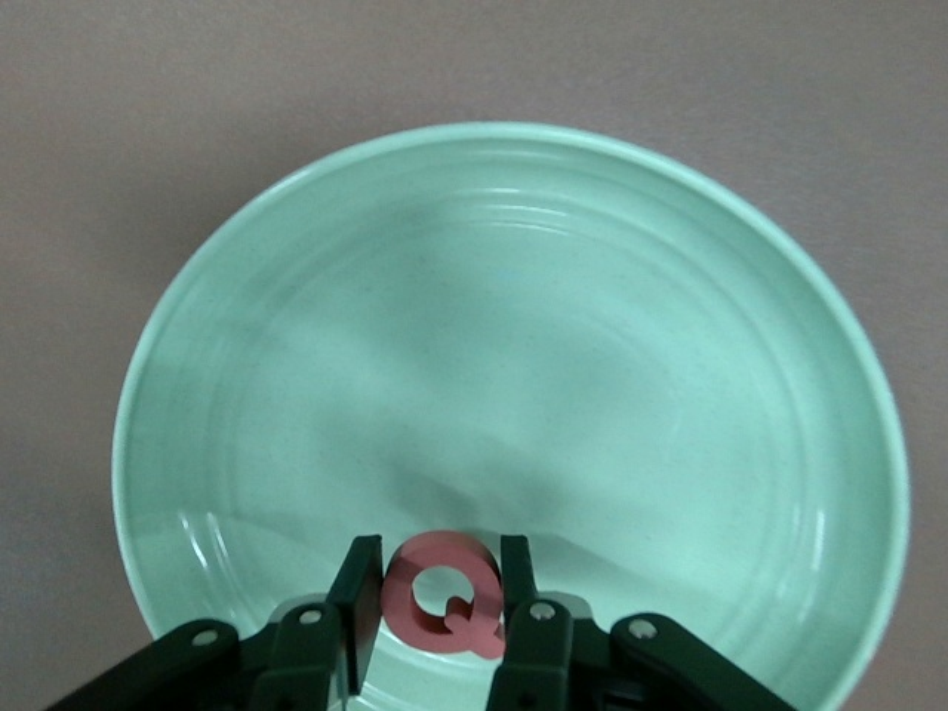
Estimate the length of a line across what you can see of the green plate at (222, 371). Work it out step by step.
Actual size ≈ 18.2 cm
Opposite edges: (133, 356), (903, 444)
Size in pixels = √((903 - 133)² + (444 - 356)²) = 775 px
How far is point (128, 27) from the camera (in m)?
0.15
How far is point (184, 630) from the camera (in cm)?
10.8
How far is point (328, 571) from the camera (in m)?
0.17
